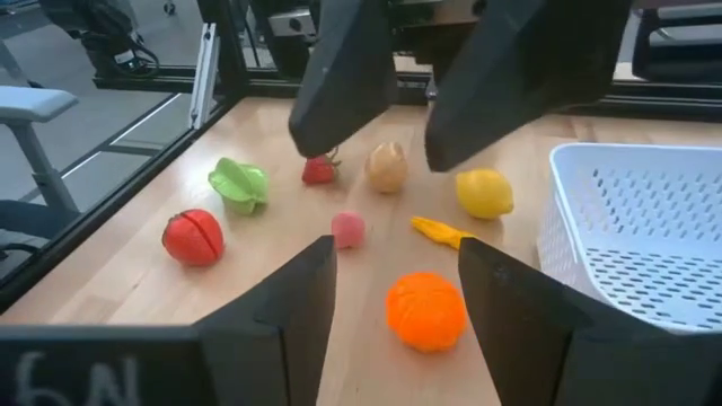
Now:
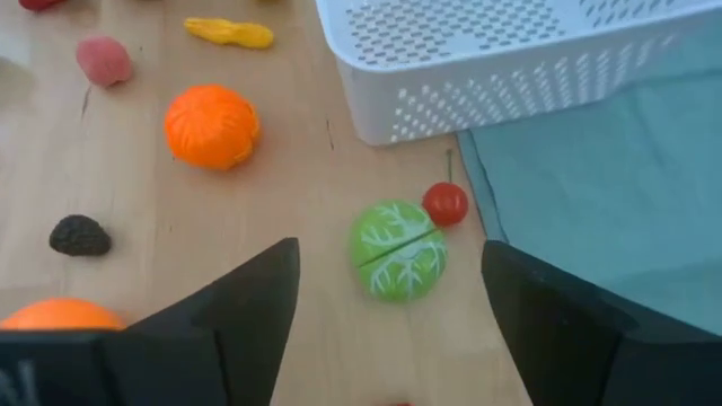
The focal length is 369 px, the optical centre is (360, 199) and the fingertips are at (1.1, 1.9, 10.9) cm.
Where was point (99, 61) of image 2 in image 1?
[347, 230]
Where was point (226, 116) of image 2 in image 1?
[447, 306]
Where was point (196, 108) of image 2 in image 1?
[424, 291]
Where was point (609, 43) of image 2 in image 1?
out of view
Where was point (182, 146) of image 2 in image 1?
[403, 318]
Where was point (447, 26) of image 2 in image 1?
[662, 286]
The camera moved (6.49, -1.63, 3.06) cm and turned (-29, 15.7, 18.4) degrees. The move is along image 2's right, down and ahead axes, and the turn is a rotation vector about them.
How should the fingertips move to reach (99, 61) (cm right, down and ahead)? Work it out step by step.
Same point in image 1: (347, 230)
Lens distortion: small
Without the rotation = (347, 230) rotated by (29, -15.7, -18.4) degrees = (215, 54)
Disparity in x = 215 - 99 = 116 px
Pixels from centre = 215 - 360 = -145 px
Depth = (focal length * move right - pixels from centre * move ahead) / disparity = (369 * 6.49 - (-145) * 3.06) / 116 = (2394.81 - (-443.7)) / 116 = 2838.51 / 116 = 24.5 cm
Right of the camera: about -17.6 cm
Down from the camera: about -9.2 cm
From the fingertips = (right, down, depth) - fingertips = (-17.6, -9.2, 24.5) - (1.1, 1.9, 10.9) = (-18.7, -11.1, 13.6) cm
Would closing now pinch that exact spot? no
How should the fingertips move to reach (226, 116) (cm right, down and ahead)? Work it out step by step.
Same point in image 1: (447, 306)
Lens distortion: small
Without the rotation = (447, 306) rotated by (29, -15.7, -18.4) degrees = (342, 101)
Disparity in x = 342 - 226 = 116 px
Pixels from centre = 342 - 360 = -18 px
Depth = (focal length * move right - pixels from centre * move ahead) / disparity = (369 * 6.49 - (-18) * 3.06) / 116 = (2394.81 - (-55.08)) / 116 = 2449.89 / 116 = 21.1 cm
Right of the camera = (x - centre x) * depth / focal length = (226 - 360) * 21.1 / 369 = -7.7 cm
Down from the camera = (y - centre y) * depth / focal length = (116 - 199) * 21.1 / 369 = -4.7 cm
From the fingertips = (right, down, depth) - fingertips = (-7.7, -4.7, 21.1) - (1.1, 1.9, 10.9) = (-8.8, -6.6, 10.2) cm
Would closing now pinch that exact spot? no
